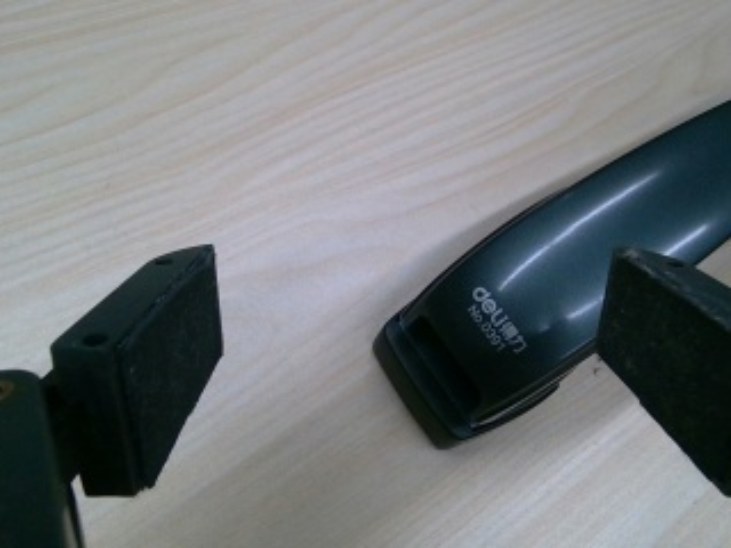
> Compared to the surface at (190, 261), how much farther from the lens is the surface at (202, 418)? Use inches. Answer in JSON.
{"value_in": 2.5}
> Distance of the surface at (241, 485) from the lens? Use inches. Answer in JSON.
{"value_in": 6.0}
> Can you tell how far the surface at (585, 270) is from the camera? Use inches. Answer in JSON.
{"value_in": 5.7}
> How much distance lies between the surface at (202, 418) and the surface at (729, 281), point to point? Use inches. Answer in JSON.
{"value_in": 8.7}
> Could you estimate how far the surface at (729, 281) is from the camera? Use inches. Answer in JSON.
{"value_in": 8.3}
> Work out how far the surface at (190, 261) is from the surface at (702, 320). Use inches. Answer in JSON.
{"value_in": 3.4}
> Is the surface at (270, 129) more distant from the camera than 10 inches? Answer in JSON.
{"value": false}
